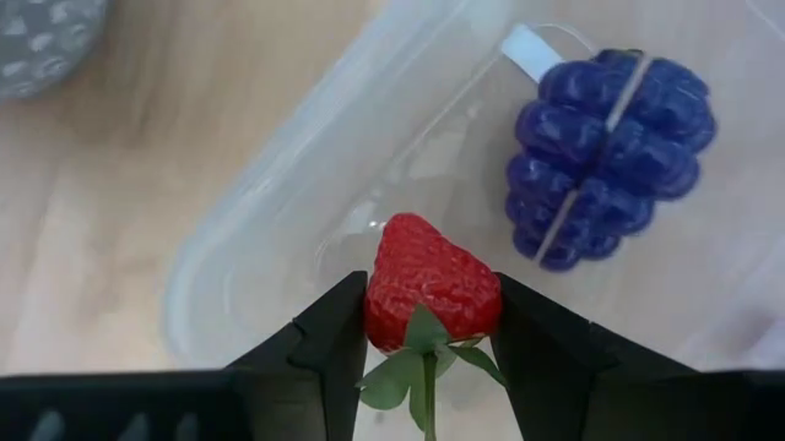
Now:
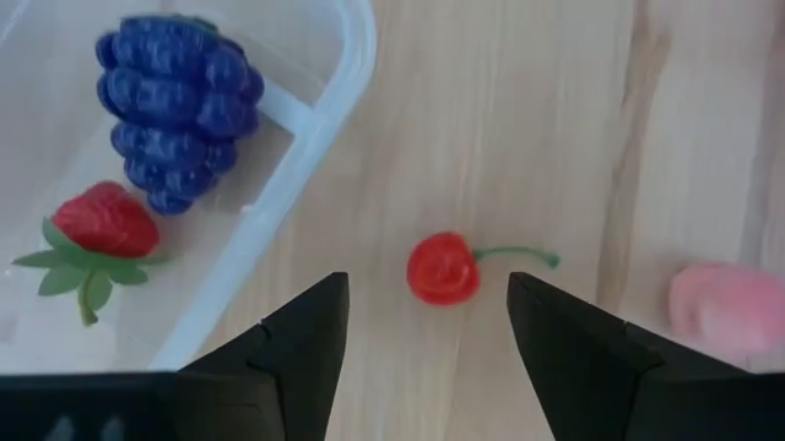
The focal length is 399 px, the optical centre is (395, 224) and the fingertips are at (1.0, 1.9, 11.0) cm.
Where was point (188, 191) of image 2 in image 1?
[596, 254]
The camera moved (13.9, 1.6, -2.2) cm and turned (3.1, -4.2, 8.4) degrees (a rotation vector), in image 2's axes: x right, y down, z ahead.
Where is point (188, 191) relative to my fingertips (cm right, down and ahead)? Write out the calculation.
Same point in image 1: (596, 254)
Lens distortion: small
Without the rotation = (596, 254) rotated by (-3.1, 4.2, -8.4) degrees = (639, 244)
Parallax in x = 639 - 188 = 451 px
Pixels from centre = 639 - 395 = 244 px
Depth = (focal length × move right - pixels from centre × move ahead) / parallax = (399 × 13.9 - 244 × (-2.2)) / 451 = (5546.1 - (-536.8)) / 451 = 6082.9 / 451 = 13.5 cm
Right of the camera = (x - centre x) × depth / focal length = (188 - 395) × 13.5 / 399 = -7.0 cm
Down from the camera = (y - centre y) × depth / focal length = (191 - 224) × 13.5 / 399 = -1.1 cm
From the fingertips = (right, down, depth) - fingertips = (-7.0, -1.1, 13.5) - (1.0, 1.9, 11.0) = (-8.0, -3.0, 2.5) cm
Between the fingers? no
